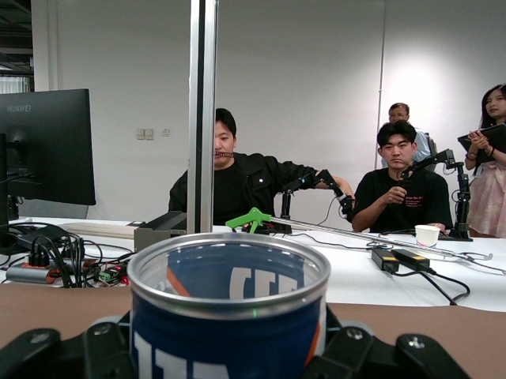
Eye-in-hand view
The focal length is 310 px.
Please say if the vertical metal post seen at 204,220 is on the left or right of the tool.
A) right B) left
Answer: B)
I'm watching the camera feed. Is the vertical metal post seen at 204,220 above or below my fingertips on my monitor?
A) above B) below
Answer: A)
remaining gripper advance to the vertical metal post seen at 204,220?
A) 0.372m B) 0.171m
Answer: A)
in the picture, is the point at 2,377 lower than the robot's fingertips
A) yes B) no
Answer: A)
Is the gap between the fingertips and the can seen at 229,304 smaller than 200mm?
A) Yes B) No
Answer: A)
